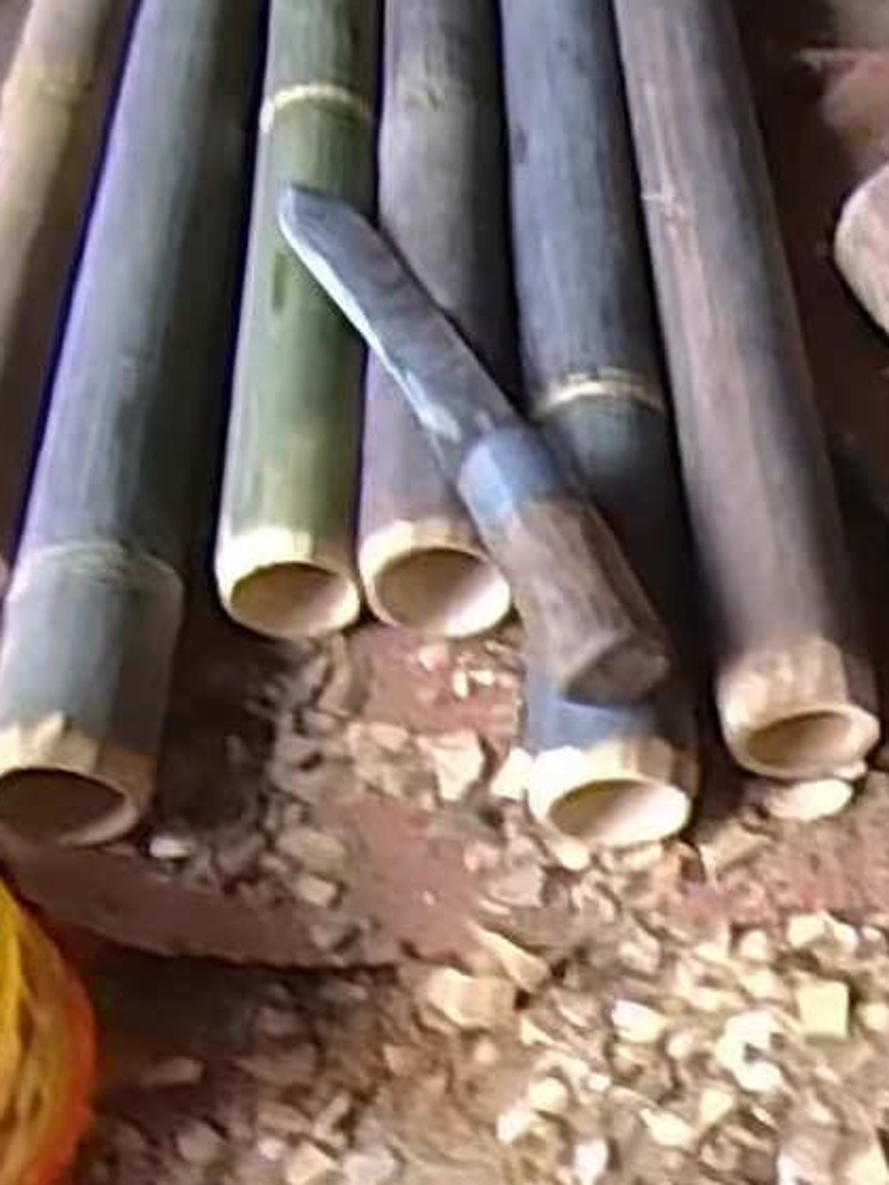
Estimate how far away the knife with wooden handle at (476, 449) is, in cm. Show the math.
Endpoints: (340, 199), (637, 704)
True size ≈ 22.9 cm
Size in pixels = sqrt((637 - 340)^2 + (704 - 199)^2) = 586 px
Focal length ≈ 1690 px
Depth = focal length * true size / size in pixels = 1690 * 22.9 / 586 = 66.0 cm
